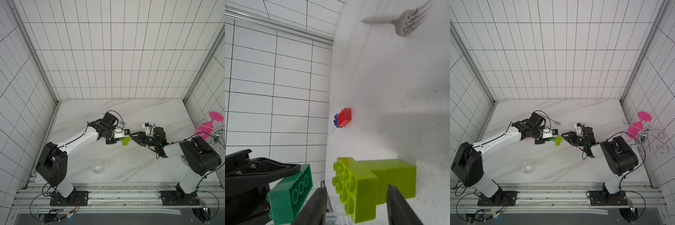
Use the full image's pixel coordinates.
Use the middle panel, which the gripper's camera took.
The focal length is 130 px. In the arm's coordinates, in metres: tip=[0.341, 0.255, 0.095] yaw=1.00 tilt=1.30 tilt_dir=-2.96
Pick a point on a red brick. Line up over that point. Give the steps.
Red brick: at (345, 117)
Going straight down, the gripper lands at: (368, 193)
Offset right in the picture ≈ -0.213 m
Offset up in the picture ≈ 0.130 m
Picture right, in the arm's axes = (cos(yaw), sin(yaw)) = (cos(1.00), sin(1.00)) = (0.540, 0.841)
Picture up, in the arm's axes = (-sin(yaw), cos(yaw)) = (-0.841, 0.540)
Move = offset right * picture right + offset up * picture up = -0.213 * (0.540, 0.841) + 0.130 * (-0.841, 0.540) = (-0.224, -0.109) m
New position = tip + move = (0.341, 0.255) + (-0.224, -0.109) = (0.117, 0.146) m
Distance to move = sqrt((-0.224)^2 + (-0.109)^2) = 0.249 m
Lined up before the move (within 0.02 m)? 0.249 >= 0.02, so no
